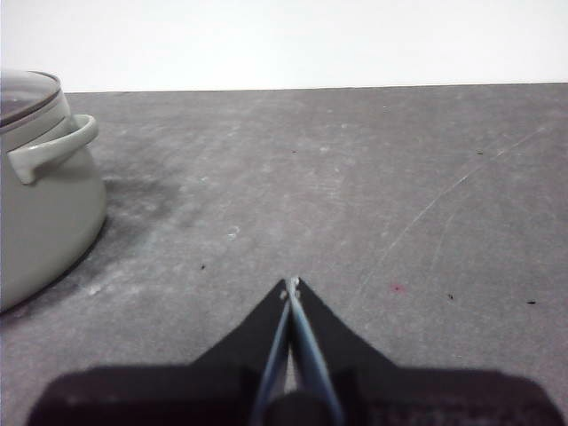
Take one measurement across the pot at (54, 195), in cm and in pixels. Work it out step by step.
Actual size ≈ 17.0 cm
Edges: (52, 76), (52, 280)
Size in pixels = 280 - 76 = 204 px
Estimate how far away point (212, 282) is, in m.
0.323
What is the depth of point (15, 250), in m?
0.280
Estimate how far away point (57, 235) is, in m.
0.307
